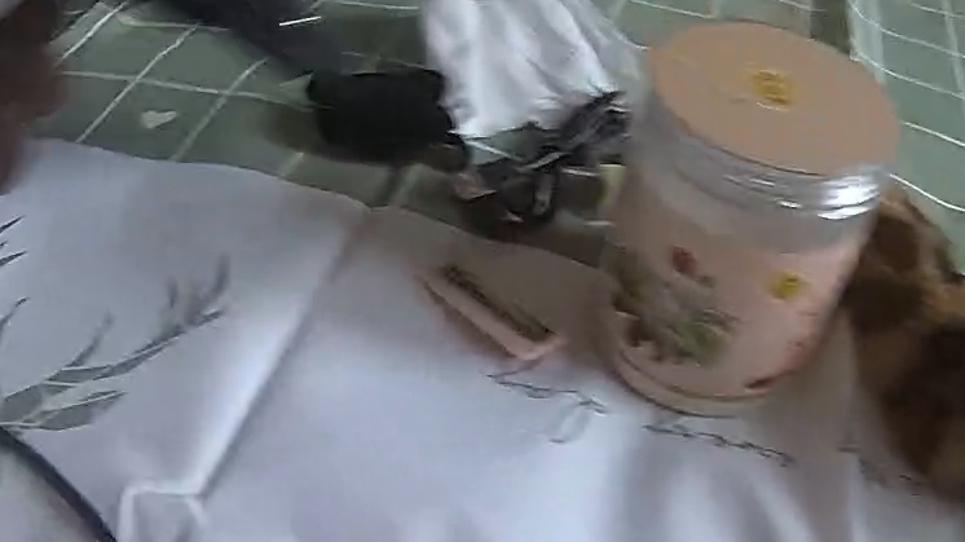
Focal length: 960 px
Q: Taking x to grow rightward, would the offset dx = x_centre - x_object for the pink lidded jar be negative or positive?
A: Negative.
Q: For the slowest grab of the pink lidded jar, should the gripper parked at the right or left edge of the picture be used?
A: Left.
